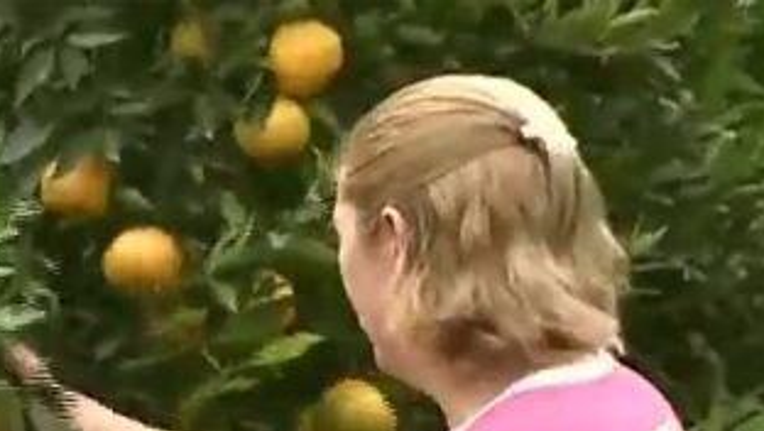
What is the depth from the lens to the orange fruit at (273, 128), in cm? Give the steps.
Opposite edges: (244, 153), (306, 110)
Physical size across the line of sight ≈ 6.8 cm
Apparent size = √((306 - 244)² + (153 - 110)²) = 75 px
Focal length ≈ 7570 px
Depth = focal length · physical size / apparent size = 7570 · 6.8 / 75 = 686.3 cm
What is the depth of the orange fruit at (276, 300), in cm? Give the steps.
Opposite edges: (277, 272), (278, 330)
Physical size across the line of sight ≈ 5.2 cm
Apparent size = √((278 - 277)² + (330 - 272)²) = 58 px
Depth = focal length · physical size / apparent size = 7570 · 5.2 / 58 = 678.7 cm
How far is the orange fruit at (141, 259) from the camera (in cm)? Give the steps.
Opposite edges: (100, 261), (183, 261)
Physical size across the line of sight ≈ 7.4 cm
Apparent size = 183 - 100 = 83 px
Depth = focal length · physical size / apparent size = 7570 · 7.4 / 83 = 674.9 cm
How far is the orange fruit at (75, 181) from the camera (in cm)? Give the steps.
Opposite edges: (38, 185), (112, 185)
Physical size across the line of sight ≈ 6.7 cm
Apparent size = 112 - 38 = 74 px
Depth = focal length · physical size / apparent size = 7570 · 6.7 / 74 = 685.4 cm
